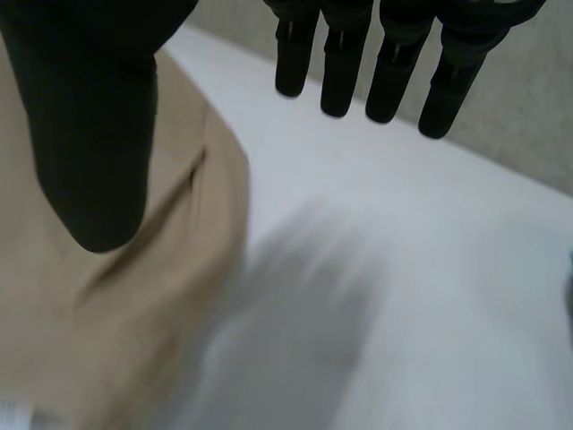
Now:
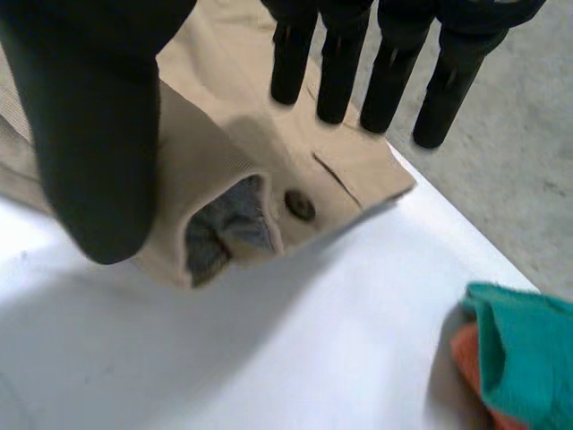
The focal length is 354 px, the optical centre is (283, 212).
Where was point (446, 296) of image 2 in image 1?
[556, 272]
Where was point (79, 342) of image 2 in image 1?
[350, 397]
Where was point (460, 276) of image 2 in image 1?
[561, 248]
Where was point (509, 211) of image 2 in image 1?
out of view
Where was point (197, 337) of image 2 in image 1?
[407, 371]
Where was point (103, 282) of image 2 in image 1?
[338, 354]
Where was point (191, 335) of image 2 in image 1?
[402, 372]
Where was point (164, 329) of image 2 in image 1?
[386, 373]
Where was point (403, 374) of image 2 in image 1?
[552, 355]
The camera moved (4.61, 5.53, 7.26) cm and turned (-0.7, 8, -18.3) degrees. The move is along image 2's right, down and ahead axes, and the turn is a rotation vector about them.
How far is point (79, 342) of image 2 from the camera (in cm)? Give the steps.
Match in image 1: (350, 397)
Lens distortion: small
With the camera's turn undone = (350, 397) rotated by (0.7, -8, 18.3) degrees = (241, 394)
Parallax in x = 241 − 79 = 162 px
Pixels from centre = 241 − 283 = -42 px
Depth = (focal length × move right − pixels from centre × move ahead) ÷ parallax = (354 × 4.61 − (-42) × 7.26) ÷ 162 = (1631.94 − (-304.92)) ÷ 162 = 1936.86 ÷ 162 = 12.0 cm
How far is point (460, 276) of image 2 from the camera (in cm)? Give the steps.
Match in image 1: (561, 248)
Lens distortion: small
With the camera's turn undone = (561, 248) rotated by (0.7, -8, 18.3) degrees = (467, 311)
Parallax in y = 311 − 276 = 35 px
Pixels from centre = 311 − 212 = 99 px
Depth = (focal length × move down − pixels from centre × move ahead) ÷ parallax = (354 × 5.53 − 99 × 7.26) ÷ 35 = (1957.62 − 718.74) ÷ 35 = 1238.88 ÷ 35 = 35.4 cm
